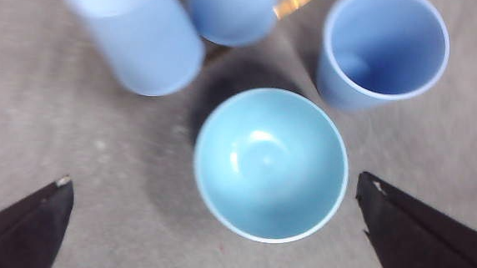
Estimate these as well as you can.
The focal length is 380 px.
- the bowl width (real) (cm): 12.0
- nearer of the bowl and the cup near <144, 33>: cup
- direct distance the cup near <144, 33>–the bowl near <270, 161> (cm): 16.5
